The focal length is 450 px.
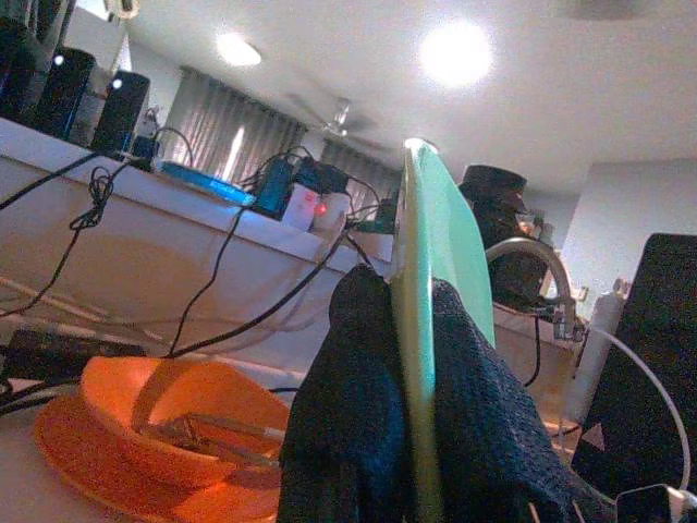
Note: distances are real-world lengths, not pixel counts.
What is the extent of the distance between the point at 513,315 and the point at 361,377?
783 mm

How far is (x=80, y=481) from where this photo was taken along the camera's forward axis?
303 mm

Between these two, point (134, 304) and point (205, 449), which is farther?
point (134, 304)

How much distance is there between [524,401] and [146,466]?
0.33 meters

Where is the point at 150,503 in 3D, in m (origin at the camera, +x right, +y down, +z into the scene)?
(-0.142, 0.171, 0.308)

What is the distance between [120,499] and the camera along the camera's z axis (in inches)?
11.79

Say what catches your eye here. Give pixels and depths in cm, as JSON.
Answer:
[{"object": "orange bowl", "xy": [172, 414], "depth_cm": 42.6}]

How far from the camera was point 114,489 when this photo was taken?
0.30 m

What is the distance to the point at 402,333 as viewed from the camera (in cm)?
6.7

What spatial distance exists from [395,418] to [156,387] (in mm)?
431

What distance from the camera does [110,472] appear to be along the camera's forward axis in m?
0.31

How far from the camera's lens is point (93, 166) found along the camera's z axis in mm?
476

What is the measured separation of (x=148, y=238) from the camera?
521 millimetres

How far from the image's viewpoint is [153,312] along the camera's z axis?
1.762 feet

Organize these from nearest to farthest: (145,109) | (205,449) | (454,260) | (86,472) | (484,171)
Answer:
1. (454,260)
2. (86,472)
3. (205,449)
4. (145,109)
5. (484,171)

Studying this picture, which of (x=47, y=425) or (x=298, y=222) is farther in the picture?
(x=298, y=222)

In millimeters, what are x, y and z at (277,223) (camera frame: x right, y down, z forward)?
(-97, -51, 577)

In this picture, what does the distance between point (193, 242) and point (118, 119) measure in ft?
0.57
